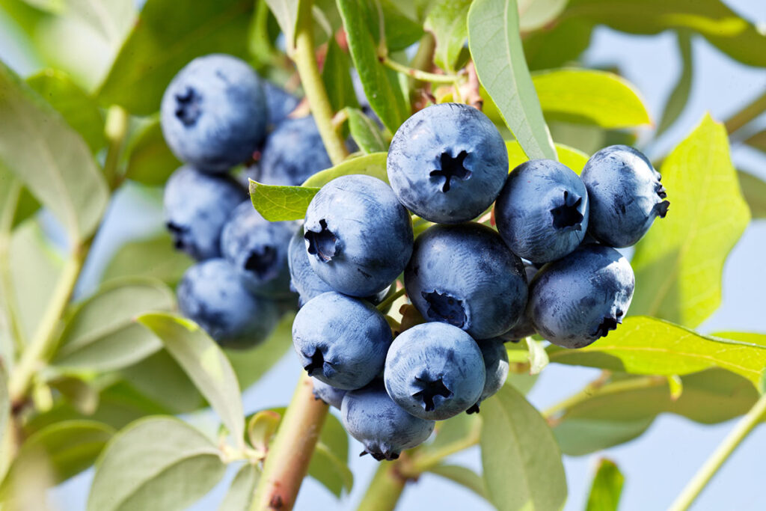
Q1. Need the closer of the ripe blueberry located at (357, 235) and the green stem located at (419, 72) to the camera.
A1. Pretty sure it's the ripe blueberry.

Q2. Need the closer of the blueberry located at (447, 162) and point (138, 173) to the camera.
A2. The blueberry located at (447, 162) is closer.

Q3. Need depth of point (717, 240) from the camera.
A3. The depth is 20cm.

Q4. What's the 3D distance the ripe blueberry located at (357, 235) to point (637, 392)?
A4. Roughly 10cm.

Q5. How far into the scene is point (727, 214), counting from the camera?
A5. 20cm.

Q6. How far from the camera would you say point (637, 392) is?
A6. It's 23cm away.

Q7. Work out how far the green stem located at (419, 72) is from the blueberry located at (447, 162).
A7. It's about 4cm.

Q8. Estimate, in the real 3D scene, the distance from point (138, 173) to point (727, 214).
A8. My estimate is 12cm.

